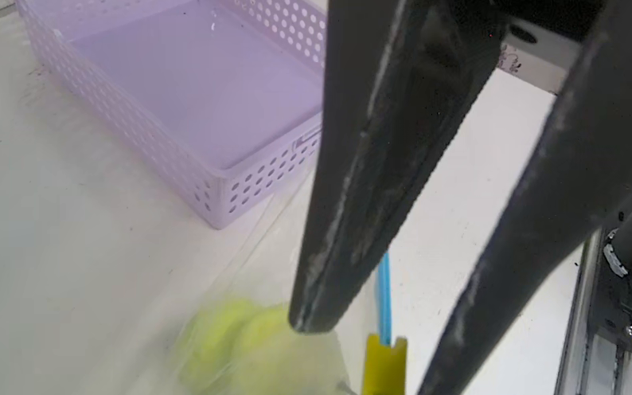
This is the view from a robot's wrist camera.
How far back from the lens is the purple basket at pixel 189,73 (millimetres)? Just the number. Answer: 642
Guess how far the spot at pixel 220,334 is from the lens. Measure in millimetres. Just the number. Answer: 442
Hey, which is nearer the camera, the spot at pixel 248,261 or the spot at pixel 187,63? Answer: spot at pixel 248,261
how far apart the purple basket at pixel 189,73 and the spot at pixel 72,56
Measure in millimetres. Just the number. Answer: 133
What's the length of the vector from the spot at pixel 220,334 to the spot at pixel 134,256 (millimetres)? Just the number. Answer: 106
How far does the spot at pixel 134,256 lie from the point of view of this shot (millimetres)? Just the number. Answer: 488
